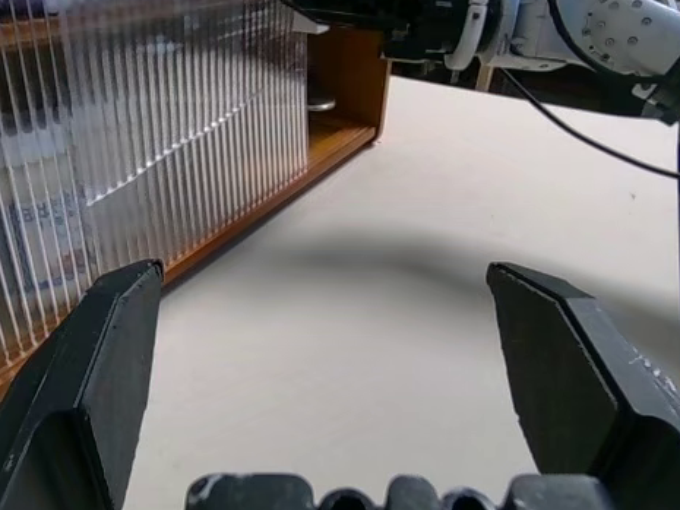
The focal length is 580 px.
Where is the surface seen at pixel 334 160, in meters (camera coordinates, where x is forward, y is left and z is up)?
(0.518, 0.006, 0.085)

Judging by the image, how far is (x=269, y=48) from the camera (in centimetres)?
37.5

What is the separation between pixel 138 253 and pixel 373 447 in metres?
0.17

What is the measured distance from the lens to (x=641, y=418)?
7.0 cm

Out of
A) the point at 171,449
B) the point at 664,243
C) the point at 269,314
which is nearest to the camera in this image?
the point at 171,449

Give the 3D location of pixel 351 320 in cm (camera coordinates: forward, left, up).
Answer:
(33.3, -0.6, -3.8)

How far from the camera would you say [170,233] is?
0.34m

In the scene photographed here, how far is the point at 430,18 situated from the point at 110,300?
1.089 ft

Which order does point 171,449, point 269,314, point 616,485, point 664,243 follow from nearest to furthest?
point 616,485 → point 171,449 → point 269,314 → point 664,243

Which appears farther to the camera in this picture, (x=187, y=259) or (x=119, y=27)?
(x=187, y=259)

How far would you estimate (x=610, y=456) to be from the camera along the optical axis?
7.4 centimetres

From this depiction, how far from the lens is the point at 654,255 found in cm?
44.0

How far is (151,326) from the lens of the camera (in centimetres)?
10.0

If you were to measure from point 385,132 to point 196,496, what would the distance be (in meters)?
0.60

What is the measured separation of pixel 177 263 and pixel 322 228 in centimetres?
12.2

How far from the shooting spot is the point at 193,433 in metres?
0.25

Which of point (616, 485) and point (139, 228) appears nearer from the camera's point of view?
point (616, 485)

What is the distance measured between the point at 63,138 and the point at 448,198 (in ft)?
1.07

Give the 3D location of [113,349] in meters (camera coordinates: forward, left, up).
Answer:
(0.075, 0.031, -0.013)

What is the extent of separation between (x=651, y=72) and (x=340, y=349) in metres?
0.25

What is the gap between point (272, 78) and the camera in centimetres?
39.0

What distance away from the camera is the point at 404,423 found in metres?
0.27
